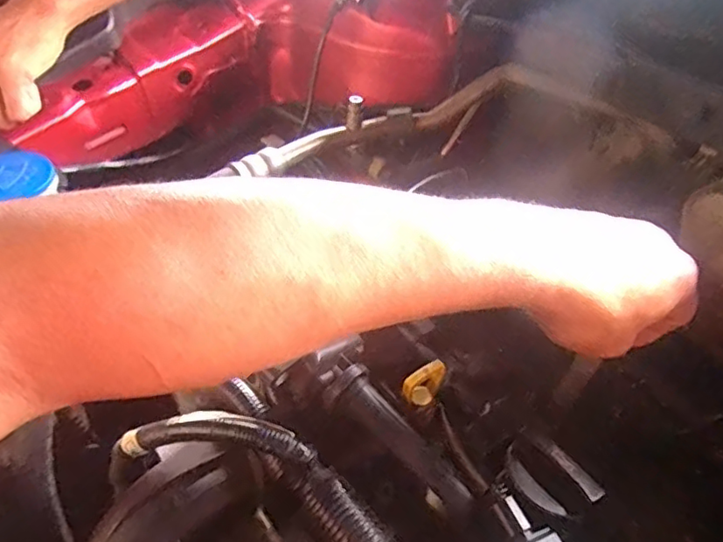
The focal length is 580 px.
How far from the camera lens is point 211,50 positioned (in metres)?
0.634

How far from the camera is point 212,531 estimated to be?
35.7cm

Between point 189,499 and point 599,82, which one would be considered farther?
point 599,82

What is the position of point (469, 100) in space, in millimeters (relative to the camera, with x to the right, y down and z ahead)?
(106, -167, 573)

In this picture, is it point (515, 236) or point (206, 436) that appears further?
point (206, 436)

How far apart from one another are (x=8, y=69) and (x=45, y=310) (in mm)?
390

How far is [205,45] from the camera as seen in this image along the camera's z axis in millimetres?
631

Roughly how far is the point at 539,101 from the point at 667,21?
0.474ft

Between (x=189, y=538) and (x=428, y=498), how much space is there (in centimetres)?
16.0

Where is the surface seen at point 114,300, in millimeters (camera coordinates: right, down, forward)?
(-79, 9, 190)

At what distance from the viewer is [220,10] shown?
649 millimetres

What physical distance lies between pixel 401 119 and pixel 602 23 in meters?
0.242

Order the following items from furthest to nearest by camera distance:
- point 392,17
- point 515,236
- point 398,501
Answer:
1. point 392,17
2. point 398,501
3. point 515,236

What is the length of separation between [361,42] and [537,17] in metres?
0.180

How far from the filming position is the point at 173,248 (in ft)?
0.651

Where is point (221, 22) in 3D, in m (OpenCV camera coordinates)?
(-0.151, -0.270, 0.637)

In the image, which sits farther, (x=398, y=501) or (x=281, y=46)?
(x=281, y=46)

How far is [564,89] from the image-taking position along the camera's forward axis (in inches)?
24.61

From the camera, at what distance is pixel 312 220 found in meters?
0.222

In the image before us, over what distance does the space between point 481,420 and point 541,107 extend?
15.46 inches

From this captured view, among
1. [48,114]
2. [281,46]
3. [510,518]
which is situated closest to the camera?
[510,518]

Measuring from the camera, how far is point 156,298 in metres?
0.195

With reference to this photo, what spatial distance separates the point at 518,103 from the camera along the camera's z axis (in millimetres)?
630
